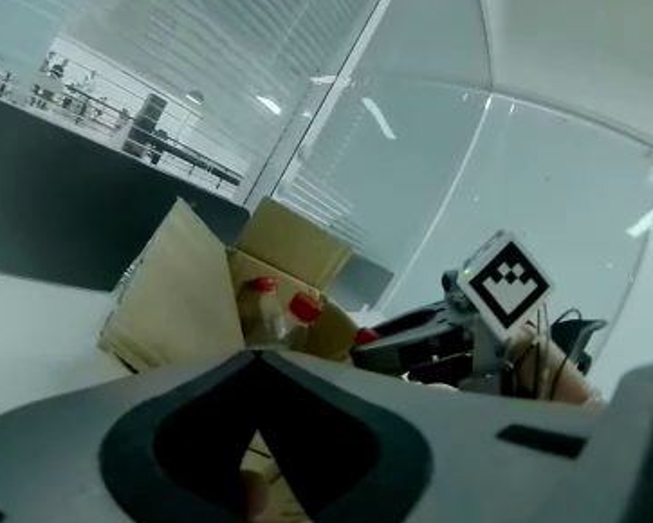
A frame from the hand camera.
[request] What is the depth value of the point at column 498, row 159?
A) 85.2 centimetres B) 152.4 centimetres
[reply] B
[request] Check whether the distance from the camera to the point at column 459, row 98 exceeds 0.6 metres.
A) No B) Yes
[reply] B
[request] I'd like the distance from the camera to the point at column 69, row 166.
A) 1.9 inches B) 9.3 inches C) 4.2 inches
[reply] B
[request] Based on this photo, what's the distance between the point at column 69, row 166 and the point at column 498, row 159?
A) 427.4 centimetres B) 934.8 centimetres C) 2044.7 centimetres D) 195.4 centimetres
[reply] D
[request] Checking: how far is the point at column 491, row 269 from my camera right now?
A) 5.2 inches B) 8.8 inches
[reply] B
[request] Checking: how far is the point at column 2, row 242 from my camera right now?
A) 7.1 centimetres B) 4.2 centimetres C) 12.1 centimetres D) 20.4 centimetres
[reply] D
